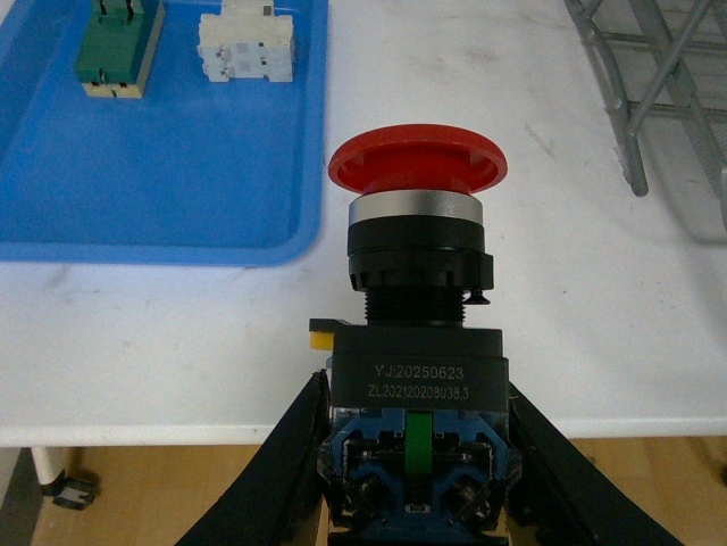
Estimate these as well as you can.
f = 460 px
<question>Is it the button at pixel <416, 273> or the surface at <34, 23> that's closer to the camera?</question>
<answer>button at pixel <416, 273></answer>
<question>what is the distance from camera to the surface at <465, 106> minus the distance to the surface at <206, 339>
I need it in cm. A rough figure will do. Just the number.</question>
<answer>12</answer>
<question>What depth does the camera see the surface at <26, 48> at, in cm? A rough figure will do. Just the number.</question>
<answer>38</answer>
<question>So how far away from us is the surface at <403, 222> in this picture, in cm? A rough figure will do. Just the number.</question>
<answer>8</answer>
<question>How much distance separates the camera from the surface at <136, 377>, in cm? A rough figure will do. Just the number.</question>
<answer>28</answer>
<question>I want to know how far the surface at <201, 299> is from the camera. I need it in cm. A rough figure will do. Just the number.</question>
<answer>31</answer>
